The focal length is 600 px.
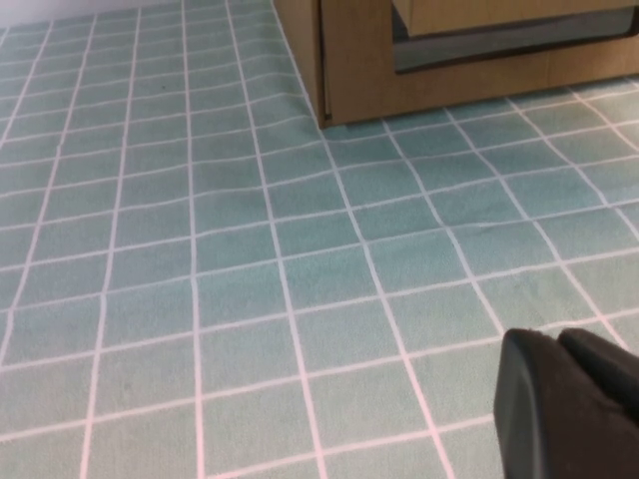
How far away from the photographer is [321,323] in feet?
0.975

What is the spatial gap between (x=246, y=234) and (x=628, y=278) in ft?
0.669

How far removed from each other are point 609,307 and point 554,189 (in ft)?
0.316

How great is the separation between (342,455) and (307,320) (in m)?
0.074

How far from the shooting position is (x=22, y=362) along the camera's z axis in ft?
0.966

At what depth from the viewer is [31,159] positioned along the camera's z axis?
0.439m

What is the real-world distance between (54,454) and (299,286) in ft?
0.445

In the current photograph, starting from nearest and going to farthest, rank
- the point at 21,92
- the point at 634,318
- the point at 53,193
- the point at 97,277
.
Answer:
the point at 634,318
the point at 97,277
the point at 53,193
the point at 21,92

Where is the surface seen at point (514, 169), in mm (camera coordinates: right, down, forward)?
(126, -49, 381)

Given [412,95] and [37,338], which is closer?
[37,338]

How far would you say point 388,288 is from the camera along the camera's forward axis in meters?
0.311

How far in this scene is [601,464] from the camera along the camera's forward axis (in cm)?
7.2

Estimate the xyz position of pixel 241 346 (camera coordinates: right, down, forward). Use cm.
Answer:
(-3.5, 4.8, 29.0)

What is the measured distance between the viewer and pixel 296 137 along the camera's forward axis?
431 mm

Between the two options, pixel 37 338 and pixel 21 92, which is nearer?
pixel 37 338

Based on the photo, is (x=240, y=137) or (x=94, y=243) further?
(x=240, y=137)

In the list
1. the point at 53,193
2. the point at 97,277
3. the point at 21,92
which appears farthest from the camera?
the point at 21,92

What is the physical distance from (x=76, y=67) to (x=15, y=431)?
1.286ft

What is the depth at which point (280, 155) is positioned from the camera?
416 millimetres

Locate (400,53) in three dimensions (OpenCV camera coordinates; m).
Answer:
(0.058, -0.129, 0.403)

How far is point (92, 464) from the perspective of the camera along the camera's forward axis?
9.84 inches

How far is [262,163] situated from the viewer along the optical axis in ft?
1.346

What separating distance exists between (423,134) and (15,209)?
10.85 inches
